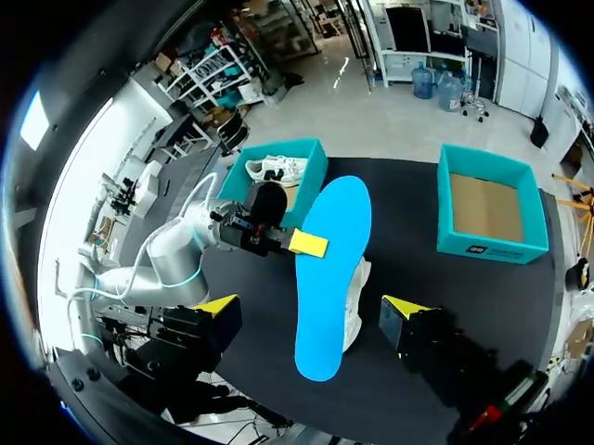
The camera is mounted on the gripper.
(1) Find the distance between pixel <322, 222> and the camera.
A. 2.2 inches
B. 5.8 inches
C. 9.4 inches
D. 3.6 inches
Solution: C
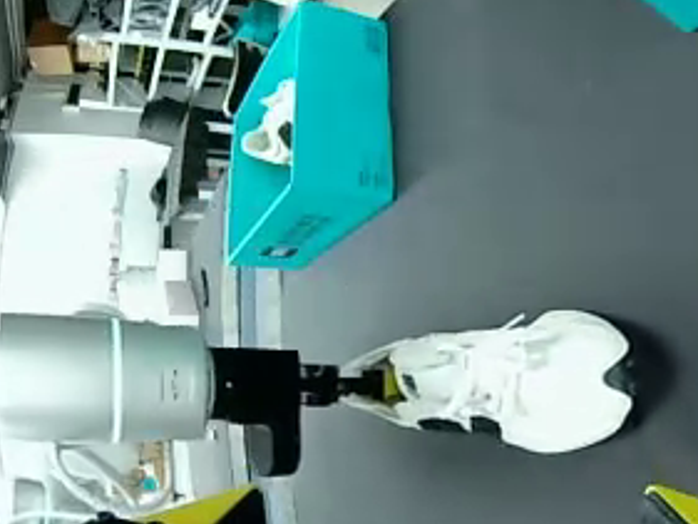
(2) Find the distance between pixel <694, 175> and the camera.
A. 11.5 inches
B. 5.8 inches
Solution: A
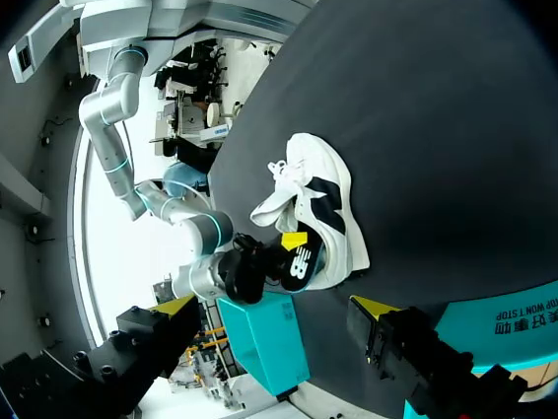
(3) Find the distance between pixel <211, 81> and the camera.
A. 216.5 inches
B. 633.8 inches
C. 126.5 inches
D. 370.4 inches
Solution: C
